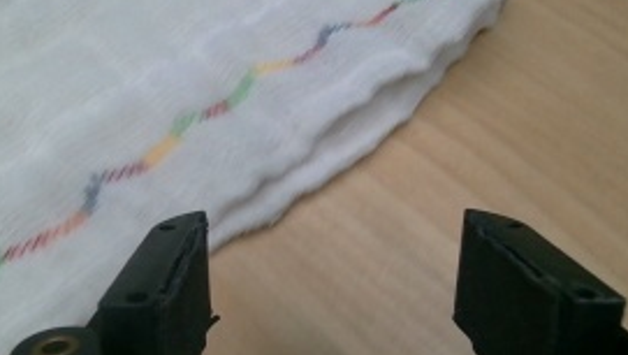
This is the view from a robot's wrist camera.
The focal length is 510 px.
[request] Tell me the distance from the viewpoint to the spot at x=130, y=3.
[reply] Close to 18.5 cm.
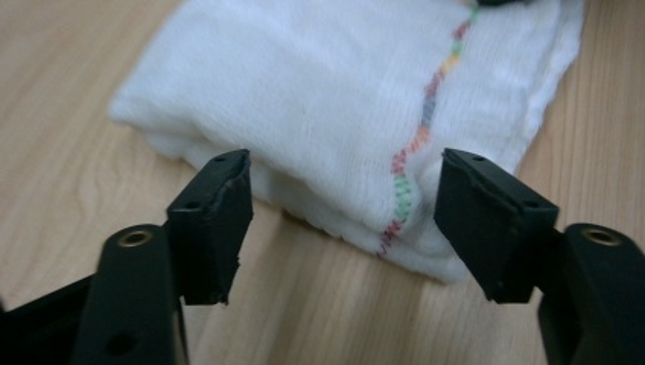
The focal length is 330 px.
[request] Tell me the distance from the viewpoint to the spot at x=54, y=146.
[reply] Close to 13.1 cm.
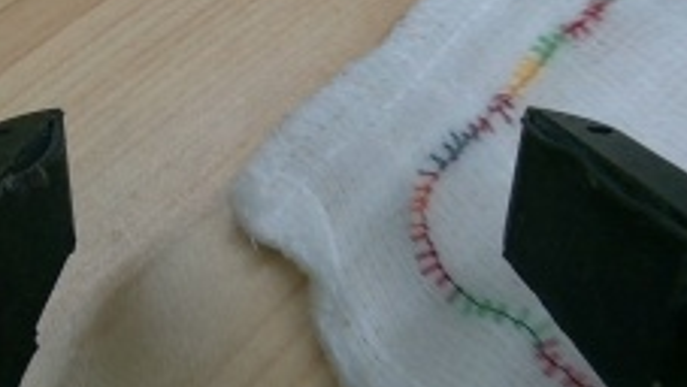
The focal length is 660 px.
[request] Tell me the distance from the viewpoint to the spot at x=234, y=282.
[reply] Close to 11.4 cm.
